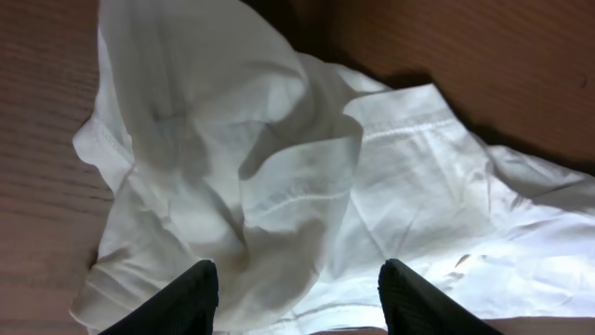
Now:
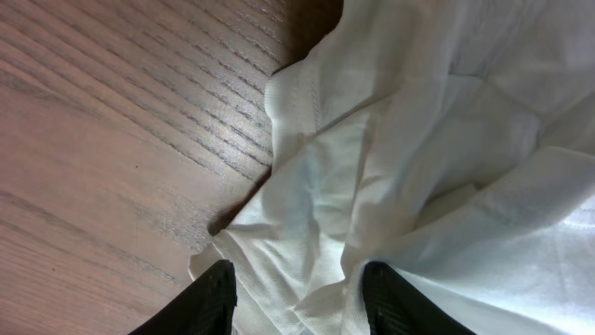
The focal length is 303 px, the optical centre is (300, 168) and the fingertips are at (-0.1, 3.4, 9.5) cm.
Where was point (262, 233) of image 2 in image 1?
[120, 256]
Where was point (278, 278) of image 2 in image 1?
[146, 286]
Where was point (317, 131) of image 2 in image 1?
[132, 165]
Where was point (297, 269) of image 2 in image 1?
[158, 273]
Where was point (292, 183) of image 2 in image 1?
[126, 209]
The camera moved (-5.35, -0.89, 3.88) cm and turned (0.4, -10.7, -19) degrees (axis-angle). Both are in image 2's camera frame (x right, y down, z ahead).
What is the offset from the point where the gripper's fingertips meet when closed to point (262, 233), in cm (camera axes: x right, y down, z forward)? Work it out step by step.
Match in image 1: (120, 256)
Lens distortion: small
With the camera's turn undone = (120, 256) rotated by (-0.4, 10.7, 19) degrees = (172, 201)
Disparity in x = 172 - 262 = -90 px
Pixels from centre = 172 - 300 = -128 px
Depth = (focal length × move right - pixels from centre × move ahead) / disparity = (303 × (-5.35) - (-128) × 3.88) / (-90) = (-1621.05 - (-496.64)) / (-90) = -1124.41 / (-90) = 12.5 cm
Right of the camera = (x - centre x) × depth / focal length = (262 - 300) × 12.5 / 303 = -1.6 cm
Down from the camera = (y - centre y) × depth / focal length = (233 - 168) × 12.5 / 303 = 2.7 cm
Offset = (right, down, depth) - fingertips = (-1.6, 2.7, 12.5) - (-0.1, 3.4, 9.5) = (-1.5, -0.7, 3.0) cm
If I closed now, would that point be between the fingertips? no
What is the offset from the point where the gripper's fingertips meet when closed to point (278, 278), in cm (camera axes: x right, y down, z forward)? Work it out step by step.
Match in image 1: (146, 286)
Lens distortion: small
With the camera's turn undone = (146, 286) rotated by (-0.4, 10.7, 19) degrees = (184, 235)
Disparity in x = 184 - 278 = -94 px
Pixels from centre = 184 - 300 = -116 px
Depth = (focal length × move right - pixels from centre × move ahead) / disparity = (303 × (-5.35) - (-116) × 3.88) / (-94) = (-1621.05 - (-450.08)) / (-94) = -1170.97 / (-94) = 12.5 cm
Right of the camera = (x - centre x) × depth / focal length = (278 - 300) × 12.5 / 303 = -0.9 cm
Down from the camera = (y - centre y) × depth / focal length = (278 - 168) × 12.5 / 303 = 4.5 cm
Offset = (right, down, depth) - fingertips = (-0.9, 4.5, 12.5) - (-0.1, 3.4, 9.5) = (-0.8, 1.1, 3.0) cm
If I closed now, would that point be between the fingertips? no
